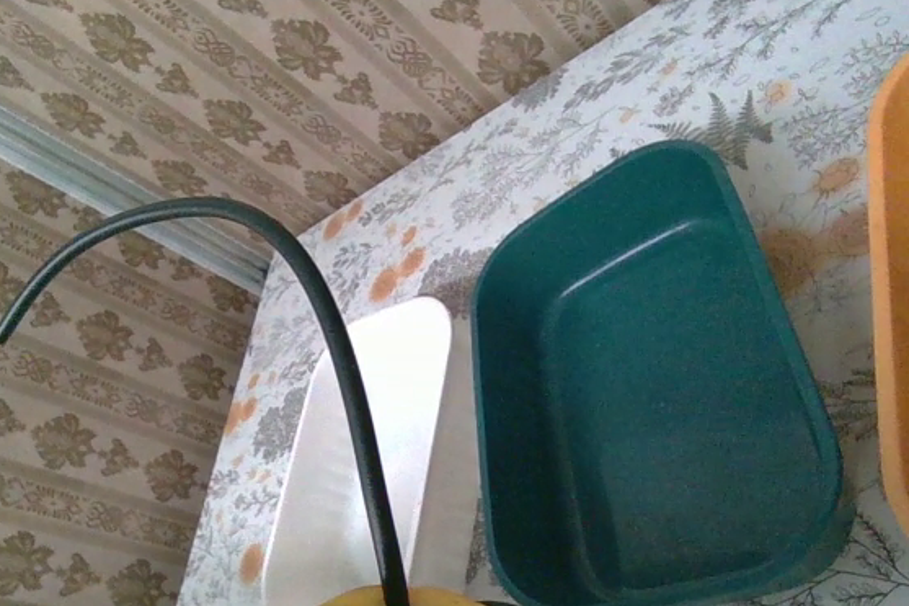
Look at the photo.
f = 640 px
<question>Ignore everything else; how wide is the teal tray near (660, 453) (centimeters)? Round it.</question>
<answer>16 centimeters</answer>
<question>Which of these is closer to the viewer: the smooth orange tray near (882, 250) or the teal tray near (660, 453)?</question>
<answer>The smooth orange tray</answer>
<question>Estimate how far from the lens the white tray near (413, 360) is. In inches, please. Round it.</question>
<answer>21 inches</answer>
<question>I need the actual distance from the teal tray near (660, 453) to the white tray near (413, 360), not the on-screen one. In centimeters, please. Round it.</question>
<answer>23 centimeters</answer>
